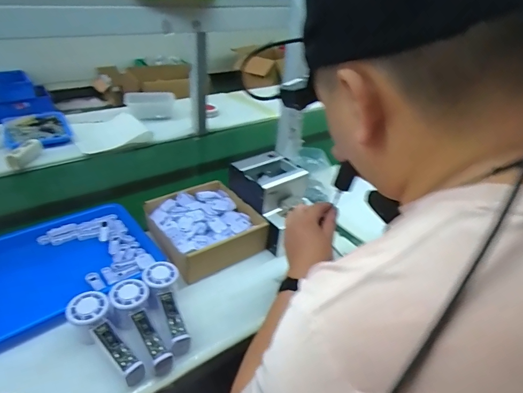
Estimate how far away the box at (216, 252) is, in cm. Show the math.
Opposite edges: (159, 247), (249, 205)
True span ≈ 21.0 cm
Apparent span = √((249 − 159)² + (247 − 205)²) = 99 px
Focal length ≈ 360 px
Depth = focal length × true span ÷ apparent span = 360 × 21.0 ÷ 99 = 76.4 cm
